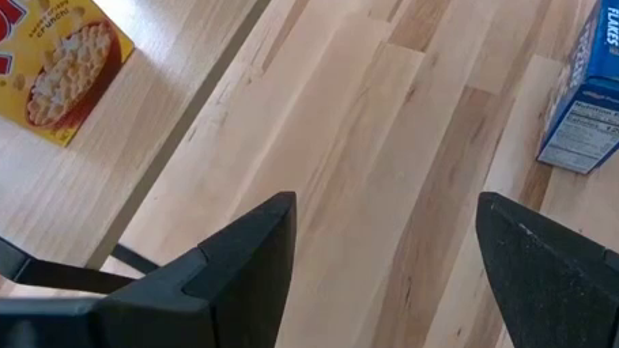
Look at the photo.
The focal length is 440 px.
How far across, left or right, is the blue cereal box @ (614, 80) from the jaws? Measure in inches. Digits only. Use signs: + is right. Answer: +5.1
how much to nudge the hand left or right for the yellow cereal box @ (21, 45)
Measure in inches. Digits only. Positive means right. Answer: -6.4
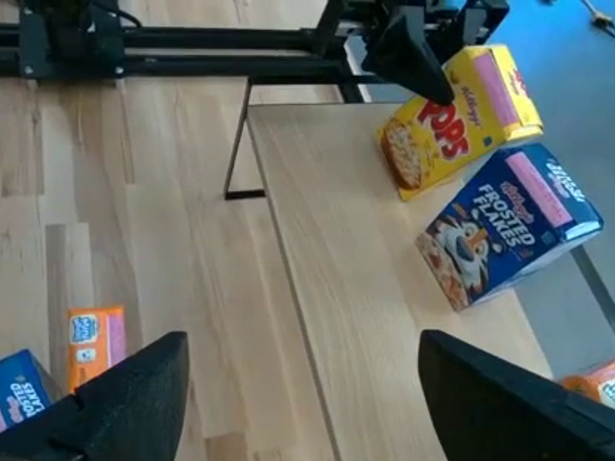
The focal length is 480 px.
How far across, left or right, is the blue box @ (519, 215) from the jaws? Measure in inches. Digits only. Use signs: + is right. Answer: +6.1
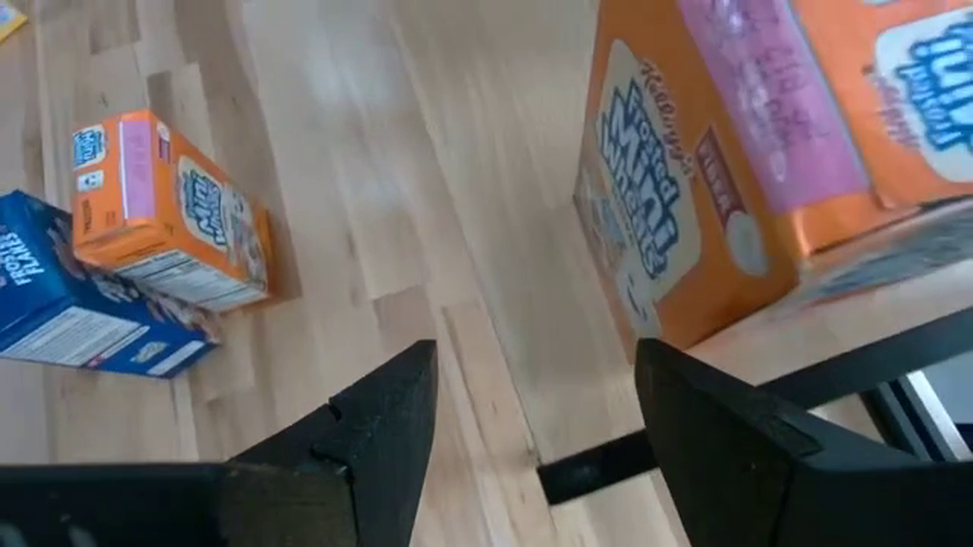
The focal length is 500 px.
How far across, left or right, is the orange box @ (171, 228) from the jaws? Measure in inches. Digits only. Use signs: + is right. Answer: -6.7
